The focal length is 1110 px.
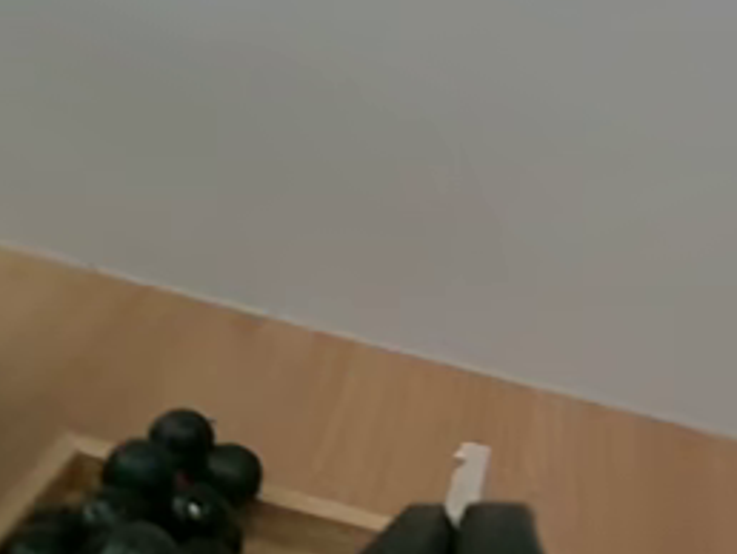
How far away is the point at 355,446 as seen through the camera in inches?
17.49

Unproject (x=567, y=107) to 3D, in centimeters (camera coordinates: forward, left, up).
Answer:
(45.6, -8.3, 7.1)

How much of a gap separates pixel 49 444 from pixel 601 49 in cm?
25.5

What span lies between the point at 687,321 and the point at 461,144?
0.421 ft

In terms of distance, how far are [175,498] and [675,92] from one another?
25.3 centimetres

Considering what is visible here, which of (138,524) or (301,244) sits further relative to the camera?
(301,244)

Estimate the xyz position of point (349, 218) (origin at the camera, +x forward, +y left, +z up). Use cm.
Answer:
(49.9, 0.6, 2.6)

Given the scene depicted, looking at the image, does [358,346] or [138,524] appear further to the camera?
[358,346]

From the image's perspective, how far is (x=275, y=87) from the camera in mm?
480

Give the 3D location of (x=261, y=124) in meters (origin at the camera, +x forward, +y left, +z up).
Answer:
(0.489, 0.044, 0.065)

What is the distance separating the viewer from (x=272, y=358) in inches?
19.44

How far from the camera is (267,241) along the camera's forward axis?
513 mm

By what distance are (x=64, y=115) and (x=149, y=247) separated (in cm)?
6.7

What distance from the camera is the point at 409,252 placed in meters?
0.499

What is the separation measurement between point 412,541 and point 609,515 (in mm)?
343

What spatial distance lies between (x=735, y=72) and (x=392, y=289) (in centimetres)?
18.0

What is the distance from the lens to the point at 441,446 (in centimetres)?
45.6

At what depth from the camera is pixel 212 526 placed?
327 millimetres

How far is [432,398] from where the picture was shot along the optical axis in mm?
486

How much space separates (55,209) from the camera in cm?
52.8
